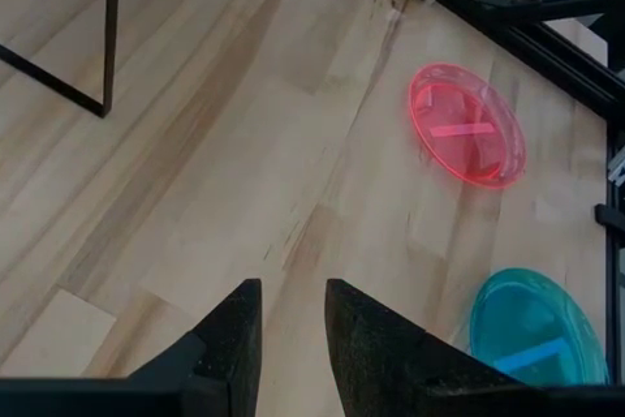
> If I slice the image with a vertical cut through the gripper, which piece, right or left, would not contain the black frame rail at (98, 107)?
right
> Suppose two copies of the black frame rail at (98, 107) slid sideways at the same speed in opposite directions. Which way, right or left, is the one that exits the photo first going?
left
